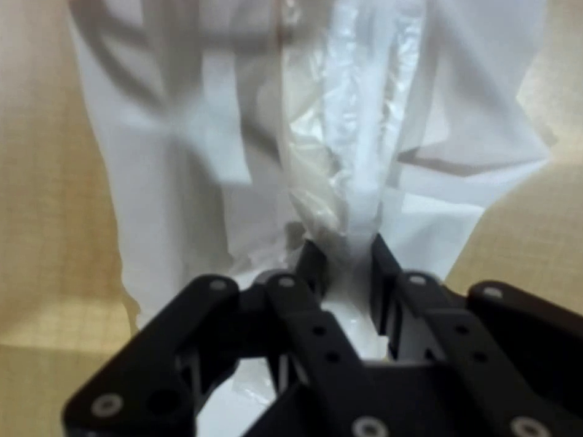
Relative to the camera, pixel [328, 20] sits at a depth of 0.140m.
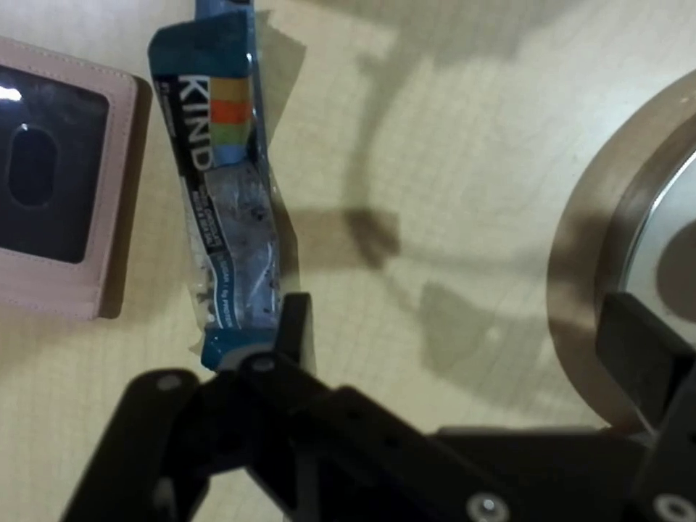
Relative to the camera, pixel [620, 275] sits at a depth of 0.228m.
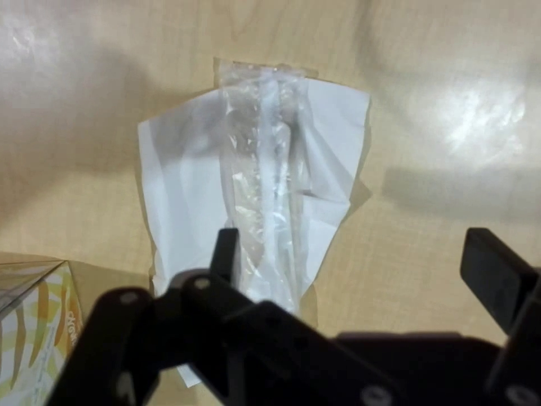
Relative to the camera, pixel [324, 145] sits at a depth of 0.274m.
